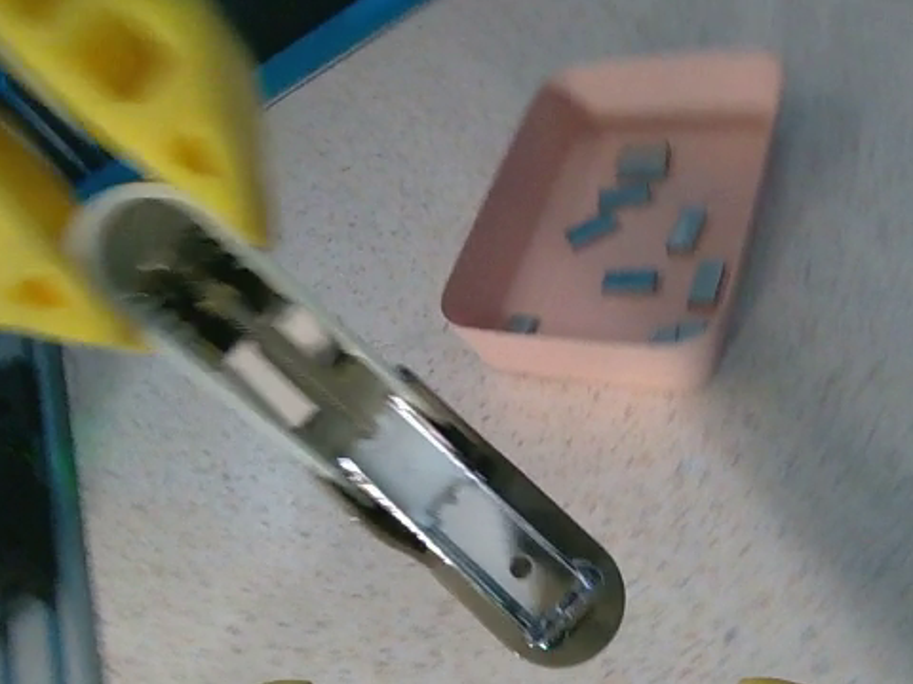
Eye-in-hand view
(1) How much is the width of the pink tray?
Solution: Maybe 13.0 cm.
(2) Quick one: the pink tray or the staples, which is farther out from the camera?
Solution: That's the staples.
